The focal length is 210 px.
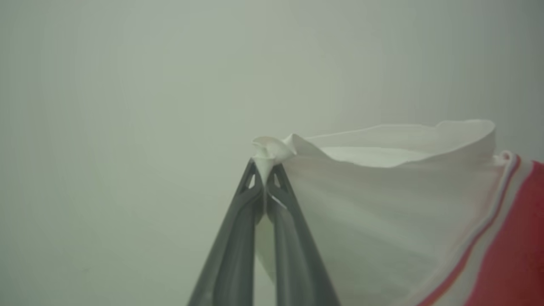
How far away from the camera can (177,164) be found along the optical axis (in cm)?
39.1

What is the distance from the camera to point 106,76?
1.178 ft

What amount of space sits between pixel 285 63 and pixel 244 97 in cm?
9.9

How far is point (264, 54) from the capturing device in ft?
1.260

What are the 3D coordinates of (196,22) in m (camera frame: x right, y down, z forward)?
(-0.136, -0.224, 0.373)

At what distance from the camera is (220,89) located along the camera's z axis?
376mm

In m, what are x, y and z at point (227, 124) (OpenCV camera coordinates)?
(-0.083, -0.040, 0.386)

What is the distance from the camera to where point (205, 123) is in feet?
1.253

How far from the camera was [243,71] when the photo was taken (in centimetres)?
37.5

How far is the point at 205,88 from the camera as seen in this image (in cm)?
37.3

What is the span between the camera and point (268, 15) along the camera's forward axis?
0.389 meters

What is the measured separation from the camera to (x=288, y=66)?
39.2 cm

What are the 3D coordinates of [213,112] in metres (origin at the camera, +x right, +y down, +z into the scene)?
(-0.107, -0.061, 0.380)
